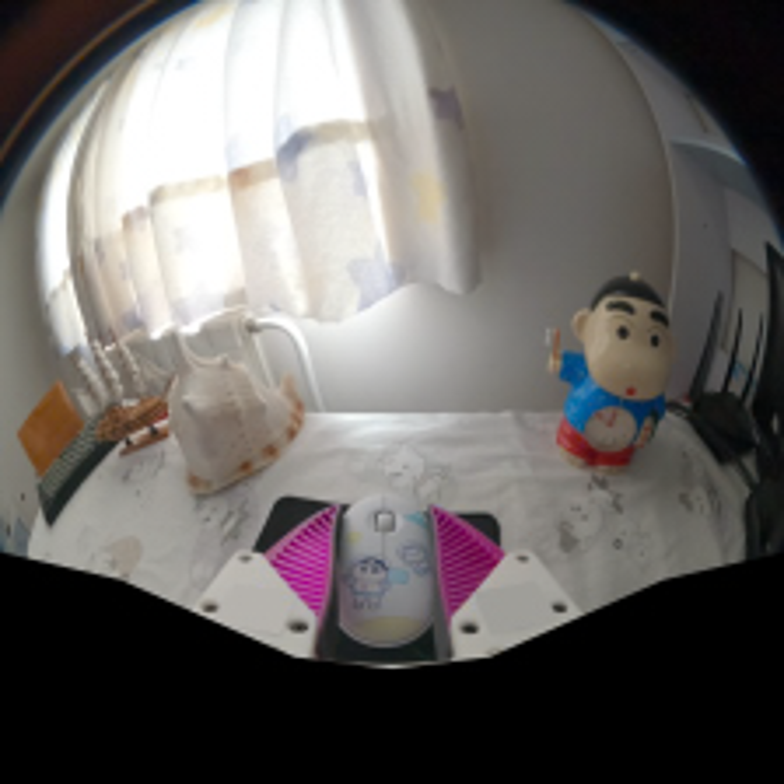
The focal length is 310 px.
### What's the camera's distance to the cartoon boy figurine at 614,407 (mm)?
Its depth is about 261 mm.

